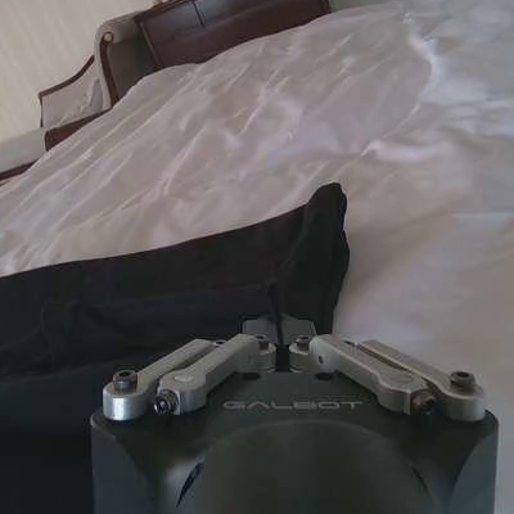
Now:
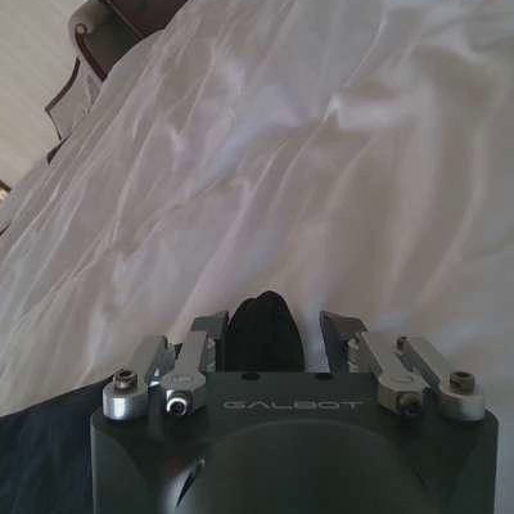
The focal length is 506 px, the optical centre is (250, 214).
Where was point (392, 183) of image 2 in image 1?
[416, 187]
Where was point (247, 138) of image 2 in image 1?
[300, 150]
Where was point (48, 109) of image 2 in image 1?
[41, 95]
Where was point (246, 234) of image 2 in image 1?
[301, 200]
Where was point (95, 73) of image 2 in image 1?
[105, 79]
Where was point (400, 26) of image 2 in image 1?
[429, 112]
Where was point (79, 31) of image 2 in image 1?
[105, 38]
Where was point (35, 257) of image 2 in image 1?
[72, 194]
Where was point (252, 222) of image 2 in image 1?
[307, 195]
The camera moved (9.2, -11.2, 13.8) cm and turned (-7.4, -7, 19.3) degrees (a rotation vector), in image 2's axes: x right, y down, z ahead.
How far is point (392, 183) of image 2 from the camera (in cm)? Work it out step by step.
Match in image 1: (416, 187)
Lens distortion: small
With the camera's turn undone = (416, 187) rotated by (7.4, 7, -19.3) degrees = (460, 50)
Disparity in y = 50 - 183 = -133 px
Pixels from centre = 50 - 214 = -164 px
Depth = (focal length * move down - pixels from centre * move ahead) / disparity = (506 * (-11.2) - (-164) * 13.8) / (-133) = (-5667.2 - (-2263.2)) / (-133) = -3404 / (-133) = 25.6 cm
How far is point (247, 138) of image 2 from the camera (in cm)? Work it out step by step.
Match in image 1: (300, 150)
Lens distortion: small
With the camera's turn undone = (300, 150) rotated by (7.4, 7, -19.3) degrees = (328, 57)
Disparity in x = 328 - 247 = 81 px
Pixels from centre = 328 - 250 = 78 px
Depth = (focal length * move right - pixels from centre * move ahead) / disparity = (506 * 9.2 - 78 * 13.8) / 81 = (4655.2 - 1076.4) / 81 = 3578.8 / 81 = 44.2 cm
